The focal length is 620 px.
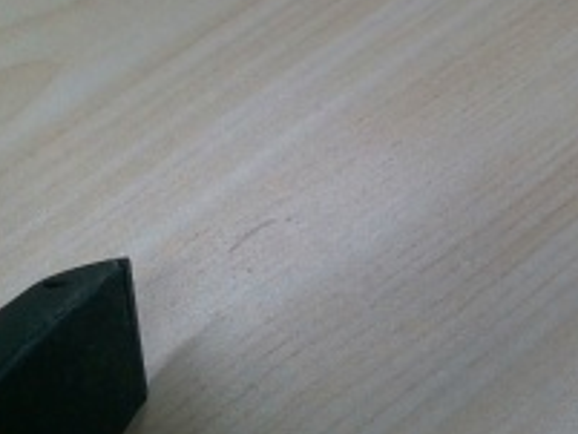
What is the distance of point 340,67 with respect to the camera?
0.130 m

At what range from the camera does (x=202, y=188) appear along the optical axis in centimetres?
12.0

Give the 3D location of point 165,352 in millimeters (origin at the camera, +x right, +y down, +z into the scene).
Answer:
(-20, 22, 106)

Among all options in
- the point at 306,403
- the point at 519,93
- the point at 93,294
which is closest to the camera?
the point at 93,294

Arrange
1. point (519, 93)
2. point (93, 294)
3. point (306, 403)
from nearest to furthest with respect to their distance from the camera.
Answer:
point (93, 294)
point (306, 403)
point (519, 93)

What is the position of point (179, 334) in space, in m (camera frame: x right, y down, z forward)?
(-0.018, 0.020, 0.107)

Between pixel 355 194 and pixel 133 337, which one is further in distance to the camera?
pixel 355 194

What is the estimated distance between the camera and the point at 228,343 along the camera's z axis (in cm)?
10.5

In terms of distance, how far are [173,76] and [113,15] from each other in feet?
0.077

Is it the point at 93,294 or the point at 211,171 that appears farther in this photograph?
the point at 211,171

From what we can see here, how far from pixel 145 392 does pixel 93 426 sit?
24 millimetres

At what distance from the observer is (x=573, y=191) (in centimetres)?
10.9

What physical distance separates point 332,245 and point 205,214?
0.024 m

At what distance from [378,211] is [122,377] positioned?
5.2cm

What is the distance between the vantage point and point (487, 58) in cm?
12.6

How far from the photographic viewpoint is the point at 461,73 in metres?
0.125

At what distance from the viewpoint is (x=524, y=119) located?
118mm

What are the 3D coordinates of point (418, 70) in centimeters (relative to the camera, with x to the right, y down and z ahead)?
(2.7, -3.0, 12.7)

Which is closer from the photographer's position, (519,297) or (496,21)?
(519,297)

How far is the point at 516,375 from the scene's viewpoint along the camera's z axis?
95 millimetres

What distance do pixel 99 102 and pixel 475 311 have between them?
0.280 feet

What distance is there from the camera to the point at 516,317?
99 millimetres

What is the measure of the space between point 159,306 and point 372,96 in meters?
0.057
